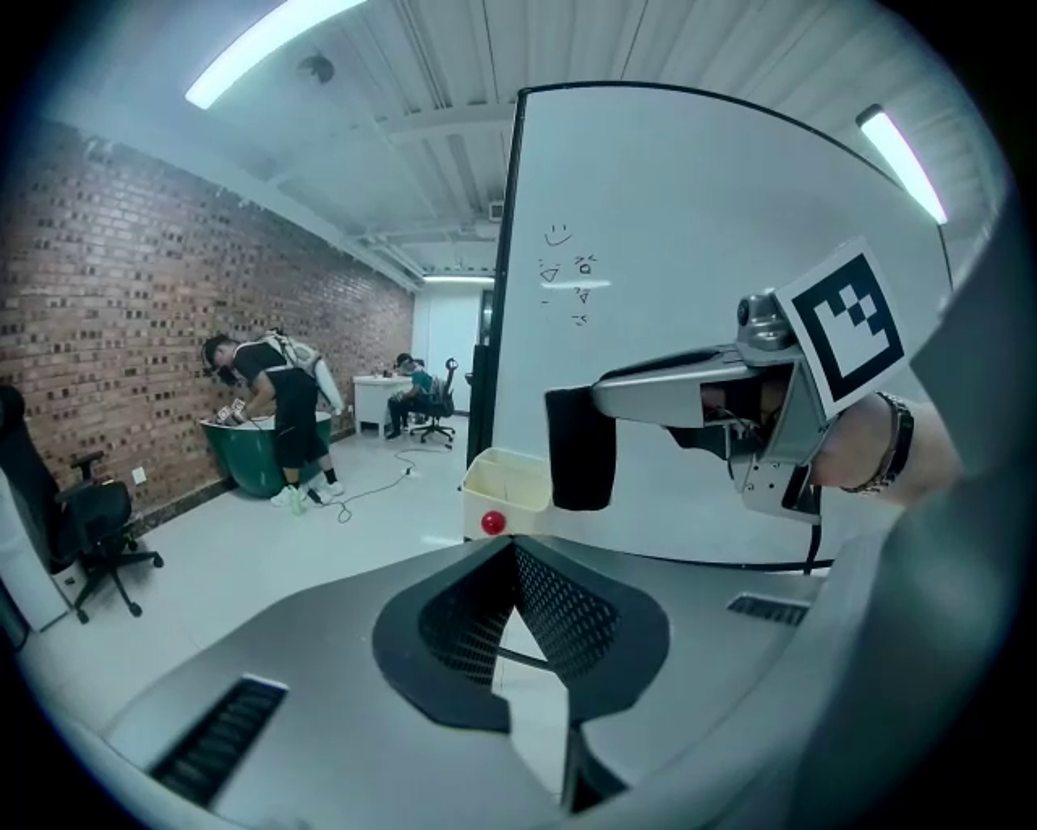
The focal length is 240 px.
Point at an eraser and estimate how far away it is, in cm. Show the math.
Location: (580, 449)
Endpoints: (550, 451), (616, 446)
Size in pixels = √((616 - 550)² + (451 - 446)²) = 66 px
Physical size ≈ 5.2 cm
Depth = focal length · physical size / size in pixels = 240 · 5.2 / 66 = 18.9 cm
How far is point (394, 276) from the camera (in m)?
3.476
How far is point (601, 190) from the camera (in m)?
0.290
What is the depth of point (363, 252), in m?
2.743
